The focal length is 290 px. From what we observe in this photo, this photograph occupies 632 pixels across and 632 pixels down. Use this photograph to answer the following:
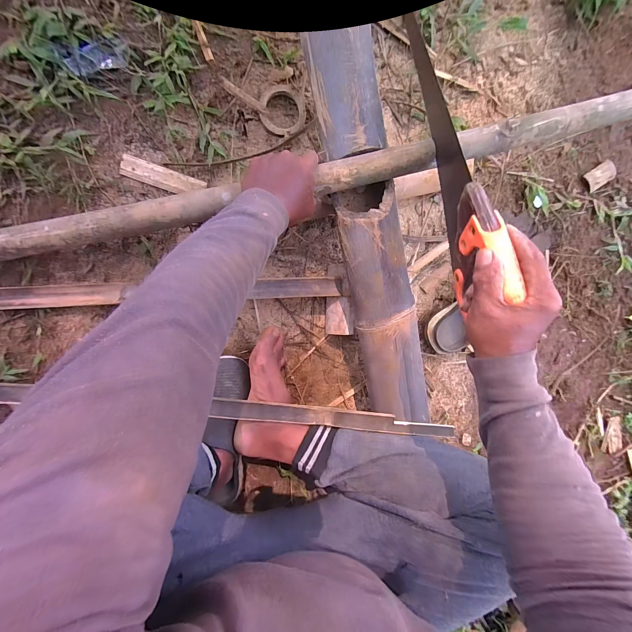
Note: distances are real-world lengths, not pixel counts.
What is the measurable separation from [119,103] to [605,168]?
3.184 feet

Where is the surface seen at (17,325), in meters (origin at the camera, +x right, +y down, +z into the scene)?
(-0.504, 0.015, 0.491)

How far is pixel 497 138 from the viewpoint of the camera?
0.402 m

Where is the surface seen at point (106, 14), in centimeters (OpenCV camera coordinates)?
(-34.5, -49.6, 47.9)

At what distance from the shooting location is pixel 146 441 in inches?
5.91

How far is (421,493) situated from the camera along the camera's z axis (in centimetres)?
38.5

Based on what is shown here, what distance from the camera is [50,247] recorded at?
0.439 m

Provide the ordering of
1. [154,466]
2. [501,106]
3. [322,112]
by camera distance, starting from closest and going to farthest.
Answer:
[154,466] < [322,112] < [501,106]

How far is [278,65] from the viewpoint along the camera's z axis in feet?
1.737

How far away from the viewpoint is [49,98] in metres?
0.458

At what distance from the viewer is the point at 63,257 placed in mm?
501

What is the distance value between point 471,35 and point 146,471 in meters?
0.872

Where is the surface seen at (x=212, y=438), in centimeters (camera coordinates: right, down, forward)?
(-16.4, 19.5, 46.2)

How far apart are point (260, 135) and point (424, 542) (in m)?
0.680

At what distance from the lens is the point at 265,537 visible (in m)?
0.361

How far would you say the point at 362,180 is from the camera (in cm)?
41.5

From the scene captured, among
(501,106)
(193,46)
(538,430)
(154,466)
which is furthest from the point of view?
(501,106)

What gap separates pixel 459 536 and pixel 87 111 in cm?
82.8

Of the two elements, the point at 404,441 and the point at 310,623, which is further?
the point at 404,441

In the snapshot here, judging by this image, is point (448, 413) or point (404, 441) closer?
point (404, 441)

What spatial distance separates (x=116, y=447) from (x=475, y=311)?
306 mm

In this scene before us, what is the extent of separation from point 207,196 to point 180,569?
0.422 metres

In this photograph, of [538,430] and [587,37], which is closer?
[538,430]
